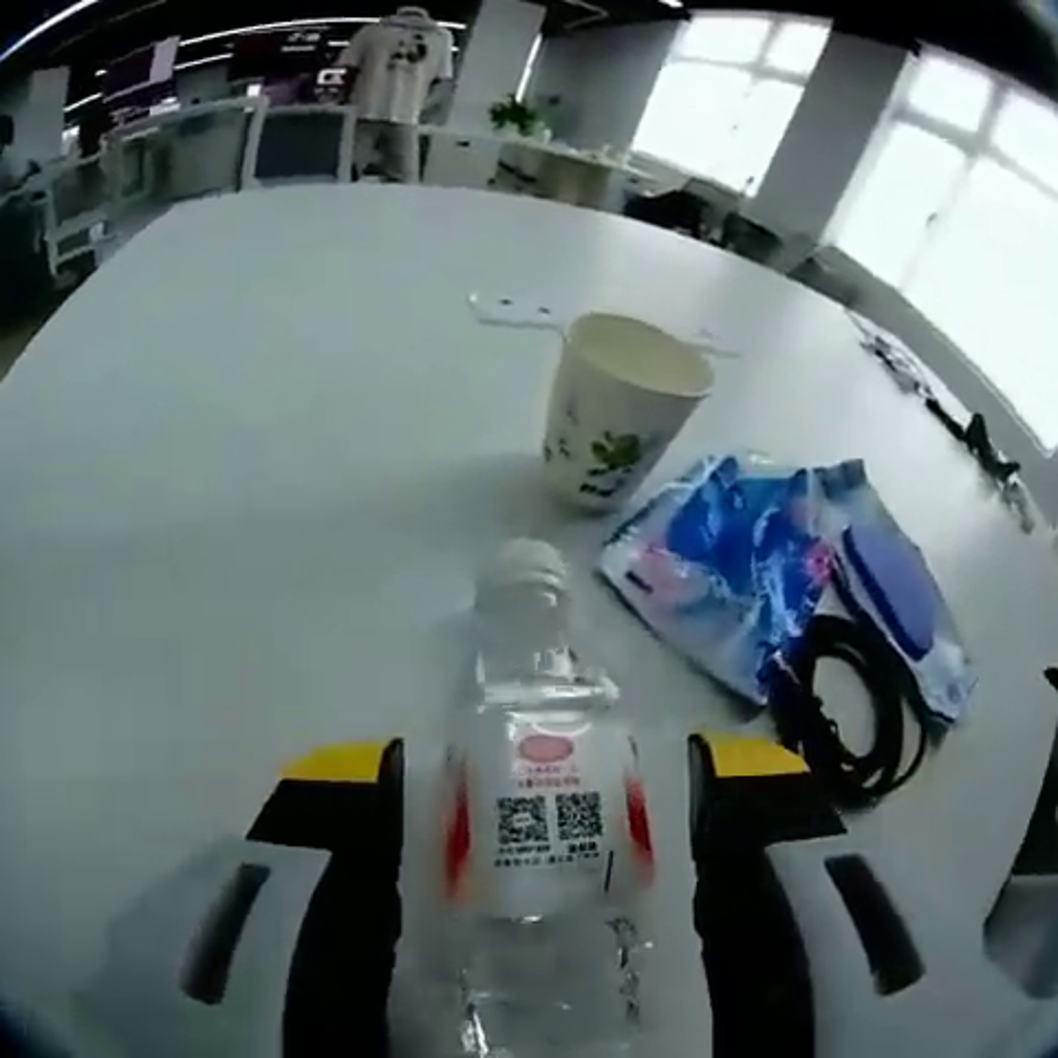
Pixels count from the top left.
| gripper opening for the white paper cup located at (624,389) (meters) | 0.056 |
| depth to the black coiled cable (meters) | 0.170 |
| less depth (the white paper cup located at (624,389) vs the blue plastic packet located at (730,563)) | white paper cup |
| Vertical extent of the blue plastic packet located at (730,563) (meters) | 0.040 |
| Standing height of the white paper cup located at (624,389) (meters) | 0.079 |
